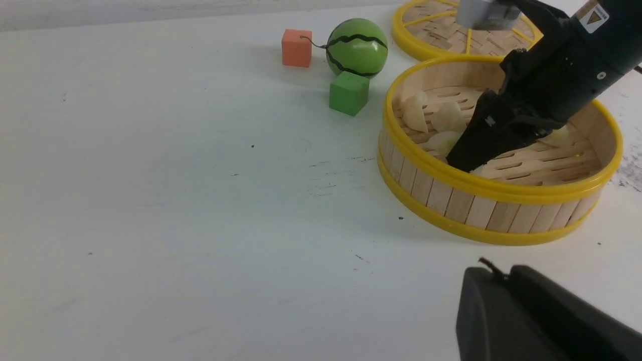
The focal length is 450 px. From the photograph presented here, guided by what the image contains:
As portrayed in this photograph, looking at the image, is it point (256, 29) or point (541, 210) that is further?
point (256, 29)

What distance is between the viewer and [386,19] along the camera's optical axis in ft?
2.391

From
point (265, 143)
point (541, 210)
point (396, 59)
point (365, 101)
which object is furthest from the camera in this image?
point (396, 59)

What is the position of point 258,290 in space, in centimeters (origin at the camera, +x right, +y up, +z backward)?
(-5.0, -8.0, -34.9)

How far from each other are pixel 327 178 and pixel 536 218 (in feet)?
0.618

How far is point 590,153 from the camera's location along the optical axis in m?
0.435

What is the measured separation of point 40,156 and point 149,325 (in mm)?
240

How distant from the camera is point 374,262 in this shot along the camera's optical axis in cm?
37.2

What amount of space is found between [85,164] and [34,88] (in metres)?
0.172

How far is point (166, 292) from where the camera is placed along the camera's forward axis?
34.5cm

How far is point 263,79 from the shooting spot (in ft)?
1.895

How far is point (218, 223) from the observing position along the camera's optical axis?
397 mm

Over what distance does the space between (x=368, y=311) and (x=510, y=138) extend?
0.180m

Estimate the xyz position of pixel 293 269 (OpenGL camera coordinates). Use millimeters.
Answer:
(-24, -67, -364)

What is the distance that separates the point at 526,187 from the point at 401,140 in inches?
4.24

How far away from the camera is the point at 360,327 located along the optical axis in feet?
1.080

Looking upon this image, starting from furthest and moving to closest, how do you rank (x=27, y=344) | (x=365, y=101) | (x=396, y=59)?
(x=396, y=59) > (x=365, y=101) > (x=27, y=344)

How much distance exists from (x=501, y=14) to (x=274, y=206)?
25.0cm

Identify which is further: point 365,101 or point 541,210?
point 365,101

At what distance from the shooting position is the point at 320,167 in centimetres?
45.8

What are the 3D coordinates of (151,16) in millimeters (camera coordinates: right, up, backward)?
(-266, 263, -703)

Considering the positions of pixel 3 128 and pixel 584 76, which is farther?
pixel 3 128

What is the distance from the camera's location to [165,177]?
0.437 m
